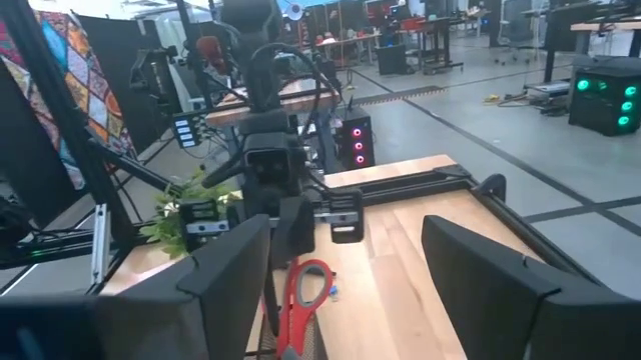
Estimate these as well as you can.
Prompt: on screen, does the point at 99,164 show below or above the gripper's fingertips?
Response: The point at 99,164 appears above the gripper's fingertips in the picture.

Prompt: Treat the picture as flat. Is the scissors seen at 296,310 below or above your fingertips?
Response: The scissors seen at 296,310 appears below the fingertips in the picture.

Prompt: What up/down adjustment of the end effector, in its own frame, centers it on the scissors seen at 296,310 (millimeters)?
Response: It's 177 mm down in the gripper's frame.

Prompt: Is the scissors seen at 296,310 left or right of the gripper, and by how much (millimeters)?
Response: I'd say 33 mm to the left.

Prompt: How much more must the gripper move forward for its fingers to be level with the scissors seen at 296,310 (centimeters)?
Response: Estimated 15.8 cm.

